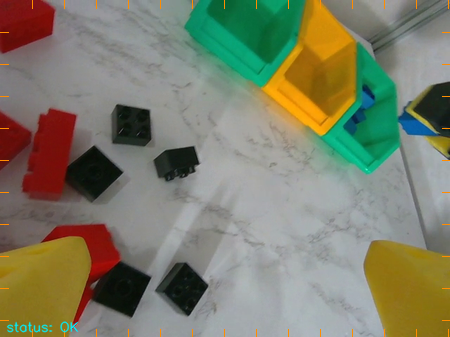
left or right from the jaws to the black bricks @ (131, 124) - Left
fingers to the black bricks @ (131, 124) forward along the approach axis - 0.163 m
